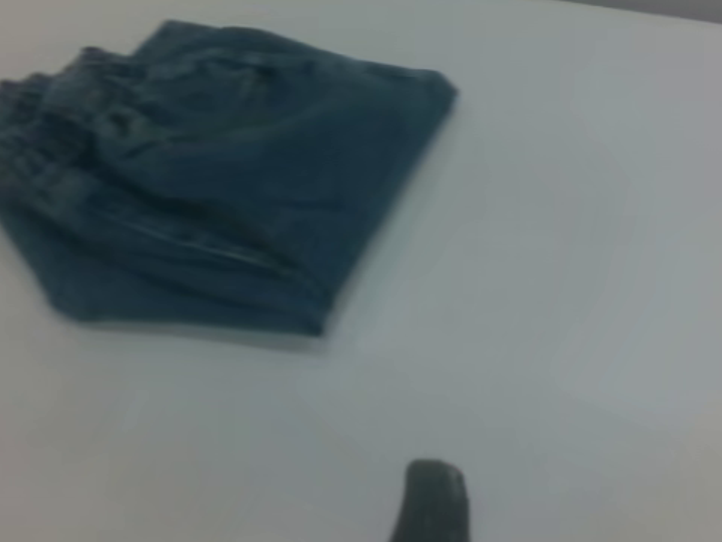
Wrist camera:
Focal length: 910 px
Query: What is the distance between the camera and pixel x=84, y=274? Round it.
Result: Roughly 0.52m.
Query: I want to know how far pixel x=35, y=348 is from the camera. Round it.
Result: I'd estimate 0.51m.
Query: is the camera less than 0.3m away from pixel x=277, y=205
True or false?
Result: False
Query: Let me know the depth of pixel x=591, y=249. Round it.
Result: Estimated at 0.54m.
Query: Quick one: depth of pixel x=172, y=360? Round it.
Result: I'd say 0.50m.
Query: So how far away from us is pixel x=280, y=420 in this picture? Round it.
Result: 0.47m from the camera.
Query: What depth does the camera see pixel x=187, y=411 at? Round it.
Result: The depth is 0.48m.
